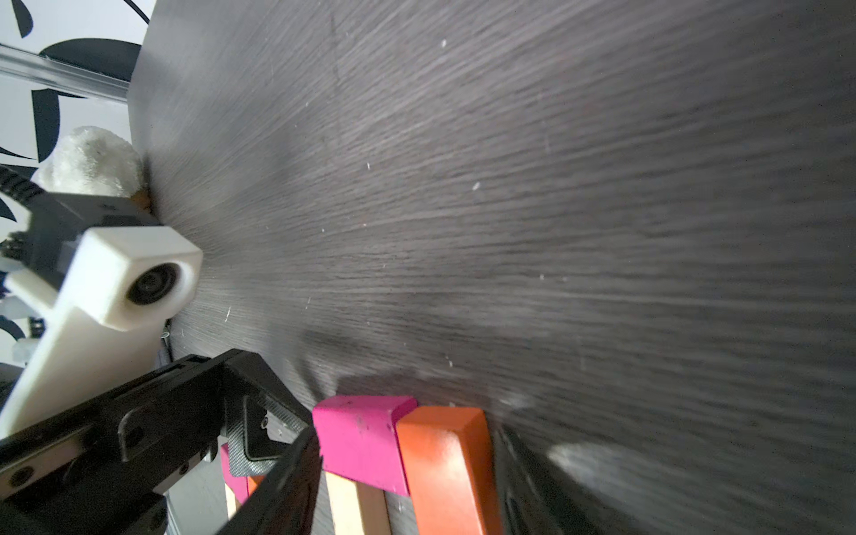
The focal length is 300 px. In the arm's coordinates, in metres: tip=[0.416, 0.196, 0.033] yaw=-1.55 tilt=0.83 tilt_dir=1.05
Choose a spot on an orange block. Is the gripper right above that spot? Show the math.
Orange block: at (444, 462)
Where the gripper would land: (422, 435)
Error right in the image ≈ 0.009 m
Error up in the image ≈ -0.004 m
Image right, in the arm's axes = (cos(yaw), sin(yaw)) = (cos(-1.55), sin(-1.55)) = (0.021, -1.000)
Image up, in the arm's axes = (-sin(yaw), cos(yaw)) = (1.000, 0.021)
Move = error right × image right + error up × image up = 0.009 × (0.021, -1.000) + (-0.004) × (1.000, 0.021) = (-0.004, -0.009) m
Target = tip + move = (0.416, 0.196) + (-0.004, -0.009) = (0.412, 0.187) m
Length of the move = √((-0.004)² + (-0.009)²) = 0.010 m
Lined up (within 0.02 m)? 0.010 < 0.02, so yes
